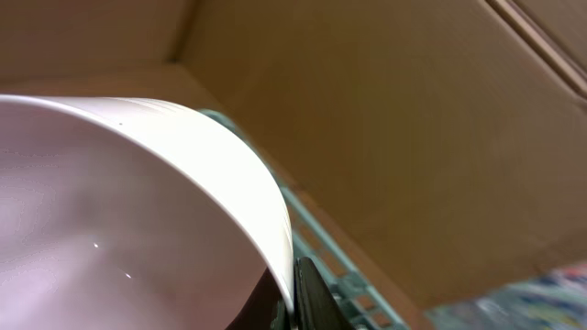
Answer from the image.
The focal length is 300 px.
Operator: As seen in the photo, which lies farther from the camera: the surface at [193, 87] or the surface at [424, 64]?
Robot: surface at [193, 87]
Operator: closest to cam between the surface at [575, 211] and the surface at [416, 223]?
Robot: surface at [575, 211]
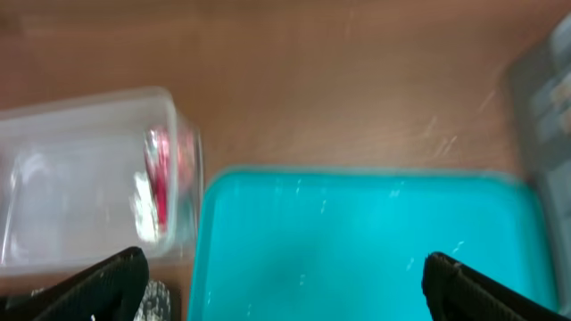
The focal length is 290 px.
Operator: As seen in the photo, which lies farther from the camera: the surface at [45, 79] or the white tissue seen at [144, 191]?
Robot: surface at [45, 79]
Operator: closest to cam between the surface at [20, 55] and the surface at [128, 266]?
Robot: surface at [128, 266]
